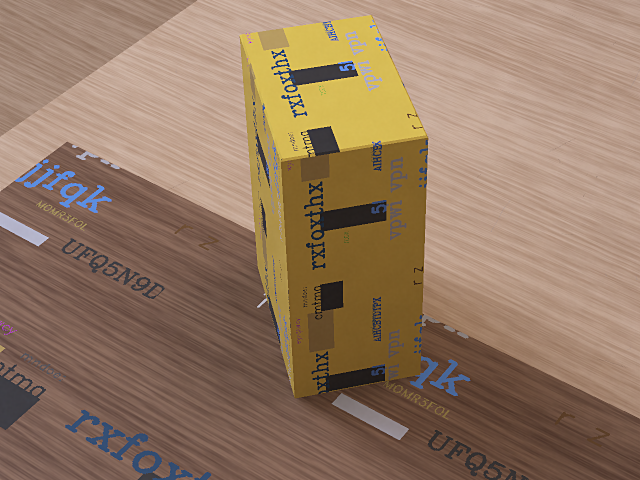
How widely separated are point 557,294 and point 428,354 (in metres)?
0.080

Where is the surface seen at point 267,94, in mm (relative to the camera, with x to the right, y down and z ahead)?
(-23, -62, 594)

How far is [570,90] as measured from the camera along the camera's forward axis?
2.748ft

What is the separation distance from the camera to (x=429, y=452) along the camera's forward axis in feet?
2.086

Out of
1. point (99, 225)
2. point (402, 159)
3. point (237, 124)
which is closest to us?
point (402, 159)

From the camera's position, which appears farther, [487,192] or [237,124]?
[237,124]

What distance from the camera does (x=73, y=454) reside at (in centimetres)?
64.0

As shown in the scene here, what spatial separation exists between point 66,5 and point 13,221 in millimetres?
1889

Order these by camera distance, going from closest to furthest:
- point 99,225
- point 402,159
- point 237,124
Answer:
1. point 402,159
2. point 99,225
3. point 237,124

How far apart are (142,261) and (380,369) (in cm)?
15.2

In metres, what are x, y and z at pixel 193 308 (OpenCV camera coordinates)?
(-0.065, 0.035, 0.708)

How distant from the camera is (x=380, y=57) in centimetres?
61.2

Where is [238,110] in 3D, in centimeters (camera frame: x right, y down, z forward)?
(-4.9, -7.8, 83.2)

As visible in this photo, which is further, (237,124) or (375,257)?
(237,124)

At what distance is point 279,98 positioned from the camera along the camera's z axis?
0.592m

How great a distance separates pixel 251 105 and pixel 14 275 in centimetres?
18.2

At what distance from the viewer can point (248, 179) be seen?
0.784 metres

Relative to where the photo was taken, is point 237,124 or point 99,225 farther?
point 237,124

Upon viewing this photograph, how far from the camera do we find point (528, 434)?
2.106ft

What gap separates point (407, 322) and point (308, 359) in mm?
49

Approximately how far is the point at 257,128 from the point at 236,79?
0.784ft

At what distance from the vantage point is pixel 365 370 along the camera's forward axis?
0.659 m

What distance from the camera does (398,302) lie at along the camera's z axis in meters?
0.633
